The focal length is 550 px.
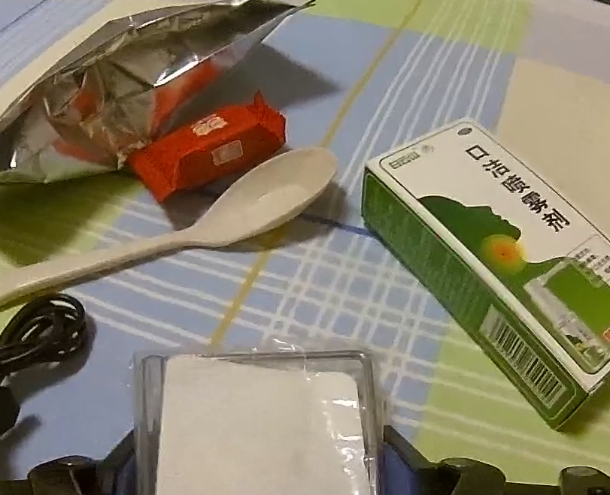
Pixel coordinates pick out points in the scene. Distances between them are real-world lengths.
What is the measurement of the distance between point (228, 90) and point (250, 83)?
13 millimetres

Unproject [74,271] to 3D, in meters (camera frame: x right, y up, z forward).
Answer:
(-0.090, -0.008, 0.208)

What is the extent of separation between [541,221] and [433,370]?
64 mm

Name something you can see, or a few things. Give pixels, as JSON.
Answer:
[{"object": "clear plastic packet", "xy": [259, 459]}]

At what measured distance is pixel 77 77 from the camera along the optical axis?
0.21 m

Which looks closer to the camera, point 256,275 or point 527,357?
point 527,357

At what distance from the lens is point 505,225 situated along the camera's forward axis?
18.4 centimetres

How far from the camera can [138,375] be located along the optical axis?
0.427 ft

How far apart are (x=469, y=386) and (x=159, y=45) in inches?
7.39

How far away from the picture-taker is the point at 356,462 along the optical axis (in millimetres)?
116

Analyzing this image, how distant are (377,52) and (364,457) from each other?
0.842 ft

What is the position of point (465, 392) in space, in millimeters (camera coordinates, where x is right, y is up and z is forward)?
(53, -47, 177)

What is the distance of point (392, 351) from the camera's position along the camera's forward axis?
188 millimetres

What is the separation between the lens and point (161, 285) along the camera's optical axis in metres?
0.21

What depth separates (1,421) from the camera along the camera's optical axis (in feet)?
0.49

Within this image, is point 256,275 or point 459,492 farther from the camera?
point 256,275

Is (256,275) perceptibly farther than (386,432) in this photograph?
Yes

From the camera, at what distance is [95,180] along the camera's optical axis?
0.25 metres
